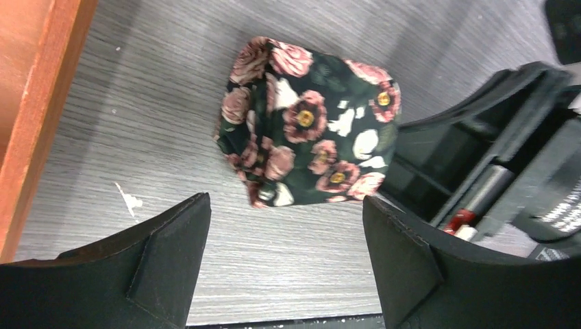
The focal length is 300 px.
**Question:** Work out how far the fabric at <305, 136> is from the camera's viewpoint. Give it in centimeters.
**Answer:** around 13.6 cm

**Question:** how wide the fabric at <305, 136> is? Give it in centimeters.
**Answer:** around 9.6 cm

